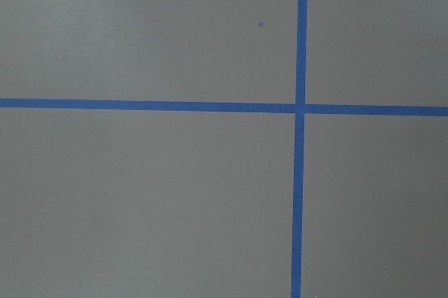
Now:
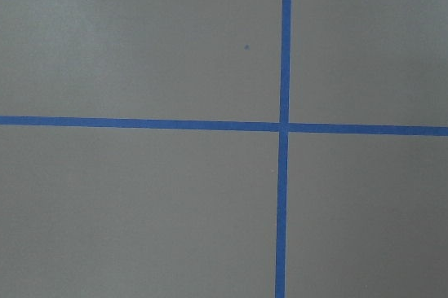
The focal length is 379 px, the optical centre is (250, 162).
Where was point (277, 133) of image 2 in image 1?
[293, 115]
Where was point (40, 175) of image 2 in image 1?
[49, 159]
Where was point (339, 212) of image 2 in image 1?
[357, 196]
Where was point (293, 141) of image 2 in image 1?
[310, 123]
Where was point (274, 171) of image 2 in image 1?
[290, 154]
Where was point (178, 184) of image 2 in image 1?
[191, 168]
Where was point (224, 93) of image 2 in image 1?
[237, 73]
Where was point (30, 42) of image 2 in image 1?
[35, 21]
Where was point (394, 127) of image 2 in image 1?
[416, 108]
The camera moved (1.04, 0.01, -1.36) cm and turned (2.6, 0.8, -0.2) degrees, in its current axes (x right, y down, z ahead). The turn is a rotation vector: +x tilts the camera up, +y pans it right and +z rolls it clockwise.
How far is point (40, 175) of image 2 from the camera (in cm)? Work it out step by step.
Match in image 1: (49, 159)
Lens distortion: small
With the camera's turn undone = (49, 159) rotated by (-2.6, -0.8, 0.2) degrees = (42, 176)
Shift in x = 42 - 40 = 2 px, too small to triangulate
Estimated depth ≈ 42.3 cm
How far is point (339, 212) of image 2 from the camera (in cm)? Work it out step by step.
Match in image 1: (357, 196)
Lens distortion: small
With the camera's turn undone = (357, 196) rotated by (-2.6, -0.8, 0.2) degrees = (352, 214)
Shift in x = 352 - 339 = 13 px
Pixels from centre = 352 - 250 = 102 px
Depth = (focal length · move right - pixels from centre · move ahead) / shift = (379 · 1.04 - 102 · (-1.36)) / 13 = (394.16 - (-138.72)) / 13 = 532.88 / 13 = 41.0 cm
